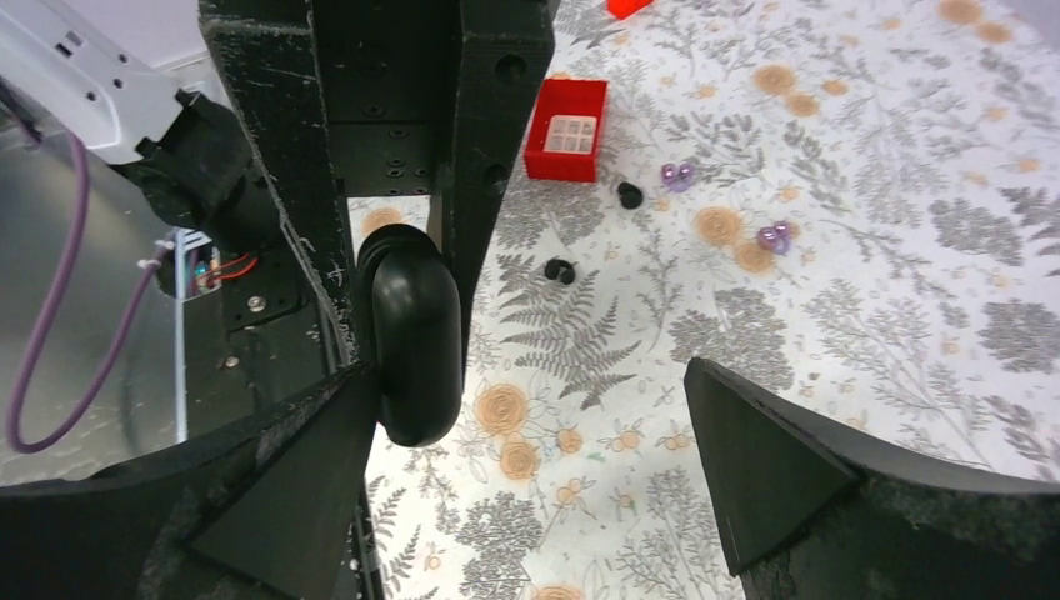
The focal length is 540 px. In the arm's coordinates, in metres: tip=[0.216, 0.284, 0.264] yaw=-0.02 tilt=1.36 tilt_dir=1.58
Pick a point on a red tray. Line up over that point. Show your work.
Red tray: at (556, 168)
Where the gripper would land: (583, 502)
Error right in the picture: about -0.013 m
Error up in the picture: about 0.283 m
Picture right, in the arm's axes = (cos(yaw), sin(yaw)) = (cos(-0.02), sin(-0.02)) = (1.000, -0.020)
Picture up, in the arm's axes = (-sin(yaw), cos(yaw)) = (0.020, 1.000)
Move = error right * picture right + error up * picture up = -0.013 * (1.000, -0.020) + 0.283 * (0.020, 1.000) = (-0.007, 0.283) m
Target = tip + move = (0.216, 0.284) + (-0.007, 0.283) = (0.209, 0.567) m
Distance to move = sqrt((-0.007)^2 + 0.283^2) = 0.283 m
Already lined up (within 0.02 m)? 0.283 >= 0.02, so no
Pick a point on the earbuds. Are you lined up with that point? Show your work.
Earbuds: at (630, 194)
Where the gripper would land: (583, 502)
Error right in the picture: about 0.051 m
Error up in the picture: about 0.253 m
Picture right, in the arm's axes = (cos(yaw), sin(yaw)) = (cos(-0.02), sin(-0.02)) = (1.000, -0.020)
Picture up, in the arm's axes = (-sin(yaw), cos(yaw)) = (0.020, 1.000)
Move = error right * picture right + error up * picture up = 0.051 * (1.000, -0.020) + 0.253 * (0.020, 1.000) = (0.056, 0.252) m
Target = tip + move = (0.216, 0.284) + (0.056, 0.252) = (0.272, 0.536) m
Distance to move = sqrt(0.056^2 + 0.252^2) = 0.258 m
Lined up (within 0.02 m)? 0.258 >= 0.02, so no
